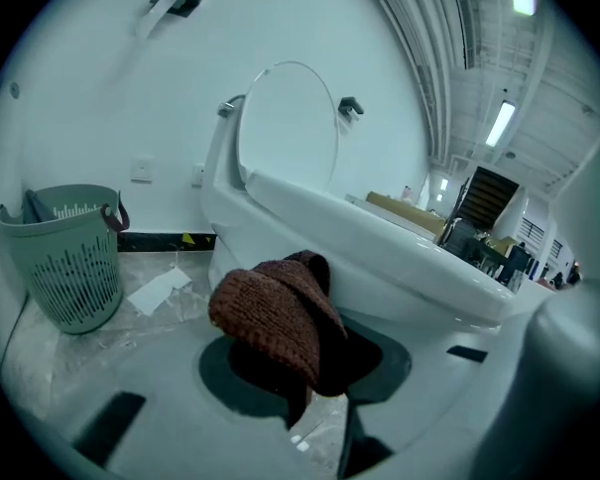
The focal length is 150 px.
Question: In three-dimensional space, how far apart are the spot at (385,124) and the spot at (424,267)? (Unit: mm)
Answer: 1821 millimeters

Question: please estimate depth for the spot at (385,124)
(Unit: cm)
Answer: 118.2 centimeters

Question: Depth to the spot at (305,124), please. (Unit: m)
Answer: 0.375 meters

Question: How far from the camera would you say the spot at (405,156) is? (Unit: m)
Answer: 1.806 meters

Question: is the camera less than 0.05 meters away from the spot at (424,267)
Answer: No

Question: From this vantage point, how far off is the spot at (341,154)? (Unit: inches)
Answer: 39.7 inches

